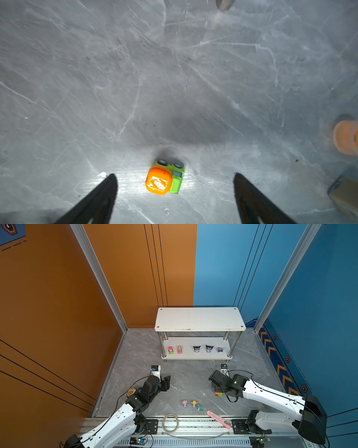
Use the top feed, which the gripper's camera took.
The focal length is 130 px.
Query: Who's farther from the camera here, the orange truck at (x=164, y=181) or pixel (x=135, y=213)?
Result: Pixel (x=135, y=213)
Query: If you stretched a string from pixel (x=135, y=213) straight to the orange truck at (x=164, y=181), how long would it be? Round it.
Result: 0.08 m
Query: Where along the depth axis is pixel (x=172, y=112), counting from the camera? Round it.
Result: 0.19 m
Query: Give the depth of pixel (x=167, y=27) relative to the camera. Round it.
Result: 0.20 m
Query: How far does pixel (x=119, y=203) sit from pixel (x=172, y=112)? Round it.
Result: 0.14 m
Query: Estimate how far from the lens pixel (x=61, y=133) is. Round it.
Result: 0.18 m
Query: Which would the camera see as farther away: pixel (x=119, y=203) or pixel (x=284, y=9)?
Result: Pixel (x=284, y=9)
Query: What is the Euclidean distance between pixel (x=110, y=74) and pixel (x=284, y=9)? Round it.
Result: 0.30 m
